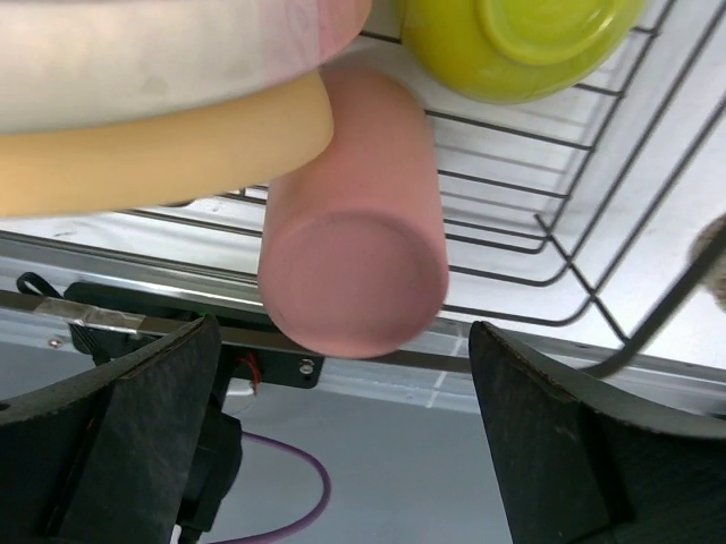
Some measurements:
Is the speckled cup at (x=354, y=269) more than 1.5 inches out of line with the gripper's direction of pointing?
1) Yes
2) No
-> 2)
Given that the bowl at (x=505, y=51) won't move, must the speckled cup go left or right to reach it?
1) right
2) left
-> 1)
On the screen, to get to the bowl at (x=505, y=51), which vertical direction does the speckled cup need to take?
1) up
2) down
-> 1)
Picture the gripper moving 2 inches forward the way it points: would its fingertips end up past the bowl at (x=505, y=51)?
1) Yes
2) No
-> 2)
